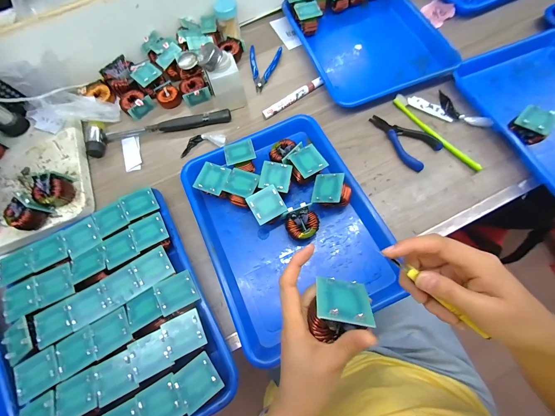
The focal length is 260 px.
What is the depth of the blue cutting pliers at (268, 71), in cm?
53.1
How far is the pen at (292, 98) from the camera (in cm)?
49.0
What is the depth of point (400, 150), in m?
0.435
